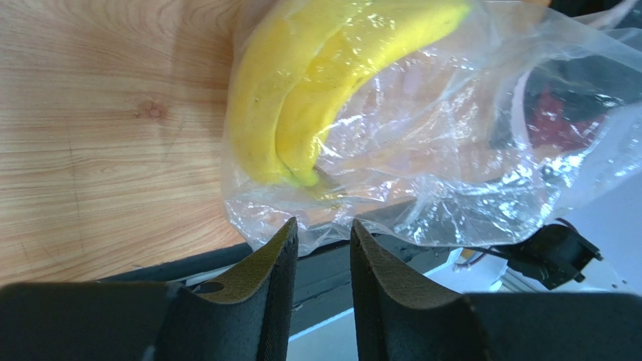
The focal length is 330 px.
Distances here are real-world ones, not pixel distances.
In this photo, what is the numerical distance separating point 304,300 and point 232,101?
260 millimetres

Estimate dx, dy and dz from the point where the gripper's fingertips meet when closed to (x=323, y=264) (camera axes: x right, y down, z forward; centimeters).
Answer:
(-0.1, 7.0, 20.5)

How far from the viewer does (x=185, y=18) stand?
0.560 ft

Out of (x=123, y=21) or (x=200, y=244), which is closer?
(x=123, y=21)

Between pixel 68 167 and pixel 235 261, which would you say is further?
pixel 235 261

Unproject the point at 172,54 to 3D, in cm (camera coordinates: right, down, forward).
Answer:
(-8.3, -7.0, 17.5)

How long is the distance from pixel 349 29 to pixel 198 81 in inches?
3.68

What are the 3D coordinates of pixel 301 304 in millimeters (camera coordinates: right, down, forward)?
(-26, 134, 359)

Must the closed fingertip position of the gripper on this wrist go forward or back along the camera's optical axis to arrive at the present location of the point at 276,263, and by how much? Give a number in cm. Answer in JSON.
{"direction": "back", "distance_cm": 5.5}

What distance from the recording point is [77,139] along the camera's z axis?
0.557 feet

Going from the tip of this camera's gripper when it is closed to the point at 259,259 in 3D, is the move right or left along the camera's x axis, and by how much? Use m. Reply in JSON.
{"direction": "left", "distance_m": 0.019}

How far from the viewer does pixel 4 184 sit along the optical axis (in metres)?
0.162

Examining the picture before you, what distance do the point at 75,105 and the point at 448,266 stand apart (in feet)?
1.892

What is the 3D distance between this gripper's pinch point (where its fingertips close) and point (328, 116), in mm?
55

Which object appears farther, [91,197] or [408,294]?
[91,197]

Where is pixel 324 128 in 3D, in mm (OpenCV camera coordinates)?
(0, -28, 168)

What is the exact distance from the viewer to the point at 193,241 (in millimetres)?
244

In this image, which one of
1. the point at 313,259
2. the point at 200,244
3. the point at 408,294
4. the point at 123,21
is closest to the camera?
the point at 408,294

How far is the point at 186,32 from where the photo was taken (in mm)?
174

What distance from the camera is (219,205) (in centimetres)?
24.1

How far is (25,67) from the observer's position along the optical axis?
0.145 meters

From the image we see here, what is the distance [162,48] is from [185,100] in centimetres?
3.0

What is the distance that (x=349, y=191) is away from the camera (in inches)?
8.81

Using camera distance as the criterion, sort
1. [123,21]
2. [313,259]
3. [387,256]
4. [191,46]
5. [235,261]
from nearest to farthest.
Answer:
[387,256] → [123,21] → [191,46] → [235,261] → [313,259]

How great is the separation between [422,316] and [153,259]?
0.771 ft

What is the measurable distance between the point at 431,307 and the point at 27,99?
196mm

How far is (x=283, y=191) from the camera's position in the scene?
7.79 inches
